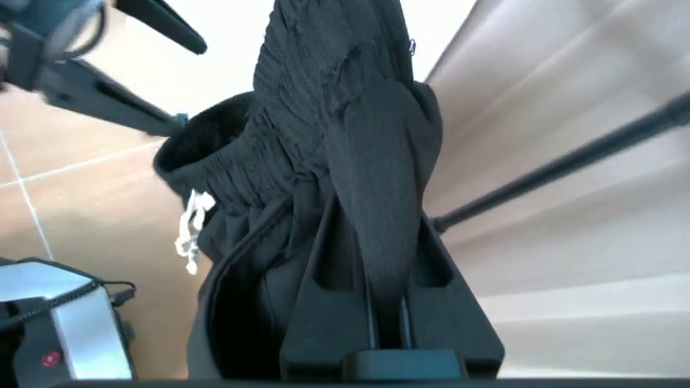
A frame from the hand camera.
1. camera to point (31, 206) distance pls
Report lengths in millimeters.
The z-distance from the camera to point (31, 206) is 972 mm.
2. For this image, determine the depth of point (596, 299). Report lengths in millimeters.
The camera sees point (596, 299) at a depth of 576 mm.
3. What distance separates point (30, 142) from the camera? Report lengths in millimeters.
From where the picture was taken, point (30, 142) is about 1031 mm away.
4. Estimate the camera's range to point (70, 162). Report lengths in millimeters.
In this image, the depth of point (70, 162) is roughly 1060 mm.
5. Which one is closer to the lens, point (562, 42) or point (658, 25), in this image?
Of the two, point (562, 42) and point (658, 25), the one nearest the camera is point (658, 25).
